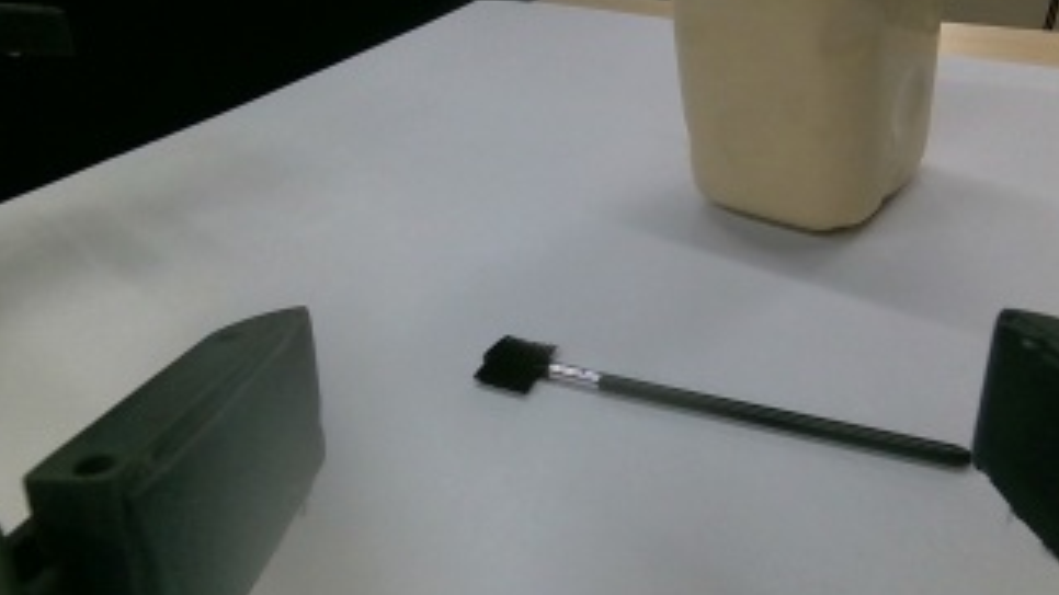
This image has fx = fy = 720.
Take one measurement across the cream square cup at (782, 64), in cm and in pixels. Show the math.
Physical size ≈ 9.8 cm
Edge pixels: (679, 64), (935, 64)
Size in pixels = 935 - 679 = 256 px
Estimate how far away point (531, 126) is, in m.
0.435
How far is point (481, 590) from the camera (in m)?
0.196
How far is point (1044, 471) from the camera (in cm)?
8.1
